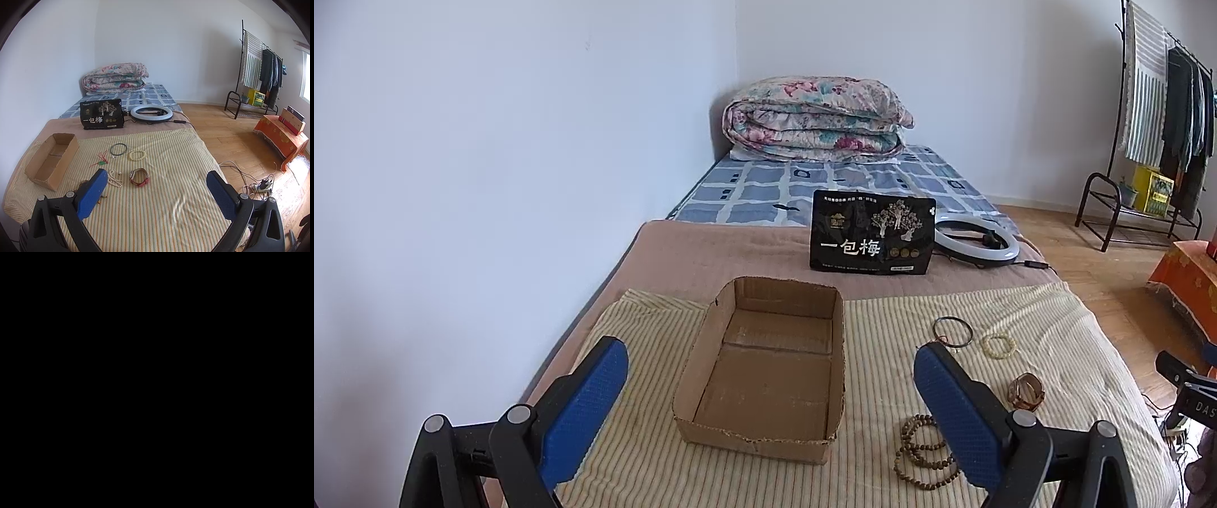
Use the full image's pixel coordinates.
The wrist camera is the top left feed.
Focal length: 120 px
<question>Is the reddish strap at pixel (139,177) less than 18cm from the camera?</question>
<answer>No</answer>
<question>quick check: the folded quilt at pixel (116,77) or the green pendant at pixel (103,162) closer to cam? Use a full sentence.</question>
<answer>Of the folded quilt at pixel (116,77) and the green pendant at pixel (103,162), nearest the camera position is the green pendant.</answer>
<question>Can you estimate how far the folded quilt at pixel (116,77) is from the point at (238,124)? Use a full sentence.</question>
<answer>A string stretched from the point at (238,124) to the folded quilt at pixel (116,77) would measure 169.9cm.</answer>
